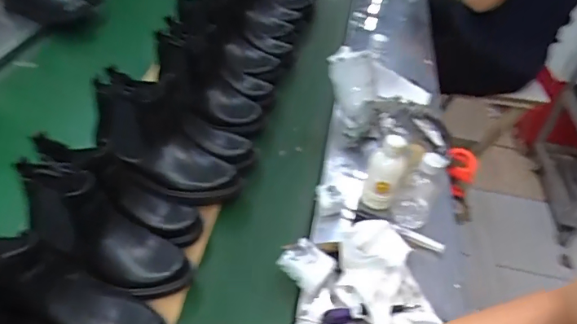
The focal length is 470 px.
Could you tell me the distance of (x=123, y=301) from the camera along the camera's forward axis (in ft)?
2.034

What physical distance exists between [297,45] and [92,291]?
858 millimetres

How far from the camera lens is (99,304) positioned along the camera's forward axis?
597 mm

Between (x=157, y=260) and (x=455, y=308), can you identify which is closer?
(x=157, y=260)

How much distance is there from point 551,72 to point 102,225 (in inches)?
75.32

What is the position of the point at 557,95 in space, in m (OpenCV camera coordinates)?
(1.152, -0.285, 2.026)

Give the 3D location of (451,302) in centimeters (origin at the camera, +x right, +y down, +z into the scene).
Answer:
(60.8, 52.6, 176.6)

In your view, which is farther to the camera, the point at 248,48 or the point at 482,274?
the point at 482,274

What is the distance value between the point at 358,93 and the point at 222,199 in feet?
1.077

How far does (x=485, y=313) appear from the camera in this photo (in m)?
0.425

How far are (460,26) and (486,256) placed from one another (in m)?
0.957

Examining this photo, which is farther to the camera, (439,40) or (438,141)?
(439,40)

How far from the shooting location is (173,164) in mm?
797

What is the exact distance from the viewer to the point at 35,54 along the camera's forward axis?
1095 millimetres

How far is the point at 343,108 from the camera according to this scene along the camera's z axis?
3.153 ft

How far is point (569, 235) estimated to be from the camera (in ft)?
5.968

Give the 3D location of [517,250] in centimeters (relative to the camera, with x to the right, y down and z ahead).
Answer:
(89.5, 34.5, 184.3)

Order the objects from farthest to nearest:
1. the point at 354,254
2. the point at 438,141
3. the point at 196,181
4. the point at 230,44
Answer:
the point at 230,44, the point at 438,141, the point at 196,181, the point at 354,254

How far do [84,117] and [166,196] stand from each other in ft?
2.023

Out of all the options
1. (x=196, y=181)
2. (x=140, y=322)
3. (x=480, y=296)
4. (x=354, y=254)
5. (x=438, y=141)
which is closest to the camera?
(x=140, y=322)

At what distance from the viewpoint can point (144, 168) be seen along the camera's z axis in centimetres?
80.7

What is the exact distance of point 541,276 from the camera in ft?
5.790

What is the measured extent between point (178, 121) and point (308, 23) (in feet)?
2.435
